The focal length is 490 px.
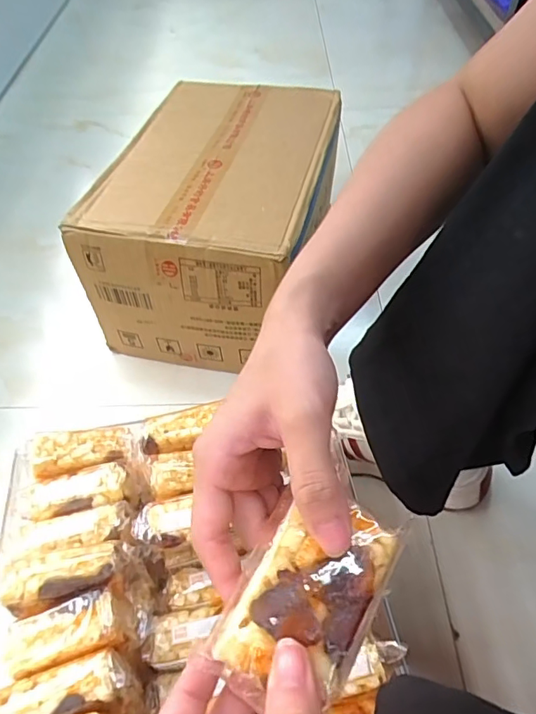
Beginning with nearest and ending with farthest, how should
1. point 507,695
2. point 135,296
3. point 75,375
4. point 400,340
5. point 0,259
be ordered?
point 400,340 → point 507,695 → point 135,296 → point 75,375 → point 0,259

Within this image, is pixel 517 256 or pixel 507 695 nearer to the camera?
pixel 517 256

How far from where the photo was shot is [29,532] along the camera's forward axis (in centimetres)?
37.0

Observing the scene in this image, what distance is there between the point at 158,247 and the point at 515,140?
0.361 m

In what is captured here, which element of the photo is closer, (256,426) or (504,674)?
(256,426)

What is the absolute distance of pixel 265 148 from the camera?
616mm

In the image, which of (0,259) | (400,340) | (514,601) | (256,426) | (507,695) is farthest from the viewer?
(0,259)

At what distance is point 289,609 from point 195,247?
38.4 centimetres

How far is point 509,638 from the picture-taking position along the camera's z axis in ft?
1.485

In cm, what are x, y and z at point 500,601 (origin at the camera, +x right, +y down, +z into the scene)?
(22.5, 23.6, 47.2)

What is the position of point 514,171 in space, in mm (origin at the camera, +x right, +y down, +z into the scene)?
(117, -89, 233)

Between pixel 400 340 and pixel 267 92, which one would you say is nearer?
pixel 400 340

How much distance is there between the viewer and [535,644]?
44.9cm

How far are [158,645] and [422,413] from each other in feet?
0.811

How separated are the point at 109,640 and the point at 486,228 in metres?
0.337

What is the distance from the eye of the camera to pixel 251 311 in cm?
53.0

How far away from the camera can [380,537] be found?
0.205 metres

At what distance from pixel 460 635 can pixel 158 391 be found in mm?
417

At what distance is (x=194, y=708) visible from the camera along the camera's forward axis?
19.5cm

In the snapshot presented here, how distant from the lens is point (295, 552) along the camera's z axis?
0.663ft

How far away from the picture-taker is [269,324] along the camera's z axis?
244 mm

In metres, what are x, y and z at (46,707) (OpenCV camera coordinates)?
(-0.134, 0.213, 0.297)

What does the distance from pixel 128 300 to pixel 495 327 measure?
426 millimetres
